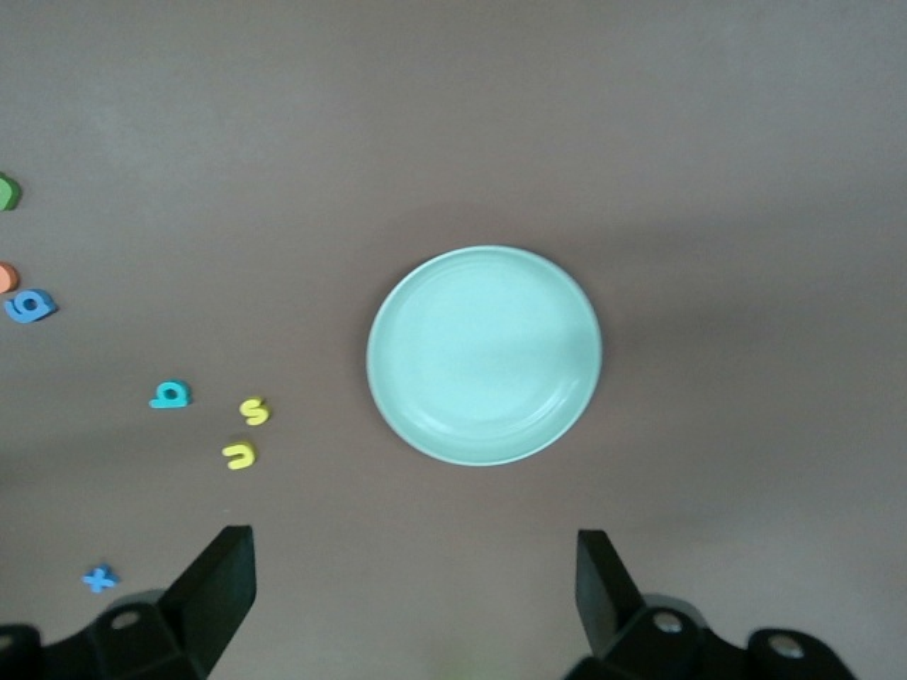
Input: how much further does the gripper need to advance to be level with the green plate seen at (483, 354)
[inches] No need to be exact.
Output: 13 in
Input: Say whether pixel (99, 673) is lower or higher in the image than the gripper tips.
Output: lower
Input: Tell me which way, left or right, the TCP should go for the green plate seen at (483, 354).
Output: right
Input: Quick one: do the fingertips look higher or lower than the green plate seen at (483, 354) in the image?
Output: lower
